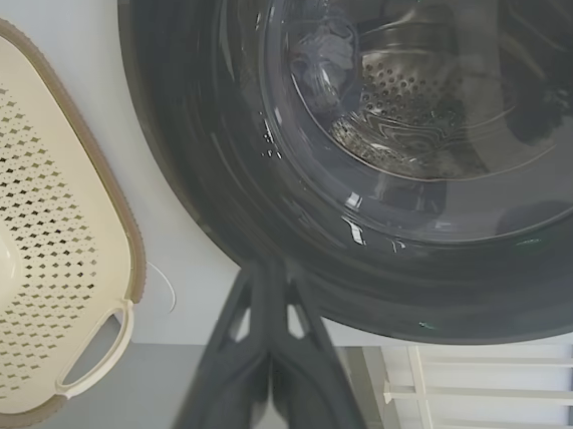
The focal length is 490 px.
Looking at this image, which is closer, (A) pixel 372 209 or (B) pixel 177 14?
(B) pixel 177 14

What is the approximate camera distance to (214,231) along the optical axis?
1.367 ft

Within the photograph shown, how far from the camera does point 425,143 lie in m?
0.408

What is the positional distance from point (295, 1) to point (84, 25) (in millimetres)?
168

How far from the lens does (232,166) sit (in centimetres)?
38.4

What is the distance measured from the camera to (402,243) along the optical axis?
1.395 ft

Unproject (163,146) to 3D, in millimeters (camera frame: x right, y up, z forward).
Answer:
(-97, 52, 383)

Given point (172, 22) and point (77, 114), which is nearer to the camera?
point (172, 22)

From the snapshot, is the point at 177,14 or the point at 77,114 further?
the point at 77,114

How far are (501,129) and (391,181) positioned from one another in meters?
0.097

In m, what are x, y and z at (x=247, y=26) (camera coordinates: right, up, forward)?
(-0.028, 0.135, 0.348)

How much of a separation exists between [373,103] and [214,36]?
14.1cm

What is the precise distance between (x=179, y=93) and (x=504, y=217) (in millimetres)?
281

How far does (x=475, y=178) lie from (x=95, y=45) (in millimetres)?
329

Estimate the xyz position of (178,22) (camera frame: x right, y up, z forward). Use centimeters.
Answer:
(-7.4, 13.1, 32.8)

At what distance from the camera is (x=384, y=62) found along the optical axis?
1.241ft

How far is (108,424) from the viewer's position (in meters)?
0.619

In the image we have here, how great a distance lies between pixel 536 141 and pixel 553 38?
79mm

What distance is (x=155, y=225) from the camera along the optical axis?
1.600 ft

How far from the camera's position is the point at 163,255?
20.15 inches

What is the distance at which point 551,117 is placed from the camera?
36.6 cm
